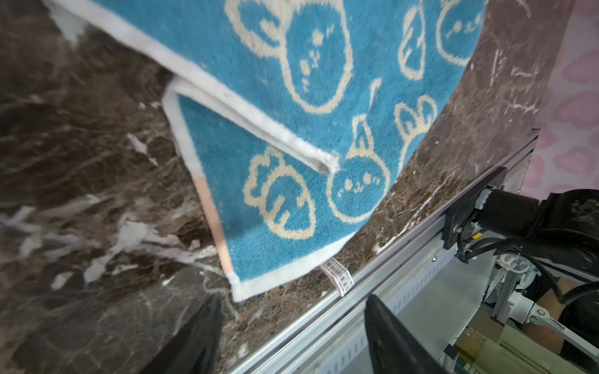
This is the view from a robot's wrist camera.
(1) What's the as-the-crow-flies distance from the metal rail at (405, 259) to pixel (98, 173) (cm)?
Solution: about 30.1 centimetres
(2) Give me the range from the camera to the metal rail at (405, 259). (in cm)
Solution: about 26.6 centimetres
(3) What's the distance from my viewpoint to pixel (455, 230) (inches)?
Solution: about 12.4 inches
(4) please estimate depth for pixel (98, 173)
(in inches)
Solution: about 3.2 inches
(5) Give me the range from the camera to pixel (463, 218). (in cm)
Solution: about 32.1 centimetres
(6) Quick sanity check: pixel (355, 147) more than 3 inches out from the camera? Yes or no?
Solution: yes
